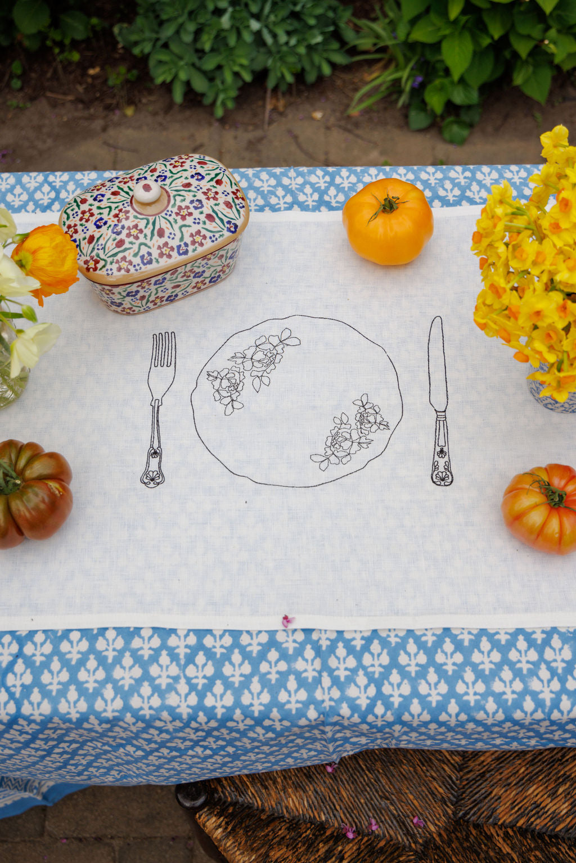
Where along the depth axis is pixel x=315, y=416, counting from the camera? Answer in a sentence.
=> In this image, the depth of pixel x=315, y=416 is roughly 77.5 cm.
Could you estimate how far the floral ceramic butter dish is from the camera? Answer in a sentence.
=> Seen from the camera, the floral ceramic butter dish lies at a depth of 74.3 cm.
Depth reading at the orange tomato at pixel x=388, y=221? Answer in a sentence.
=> The camera sees the orange tomato at pixel x=388, y=221 at a depth of 79.0 cm.
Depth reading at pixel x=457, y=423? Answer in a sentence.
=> The camera's distance to pixel x=457, y=423 comes out to 77.4 cm.
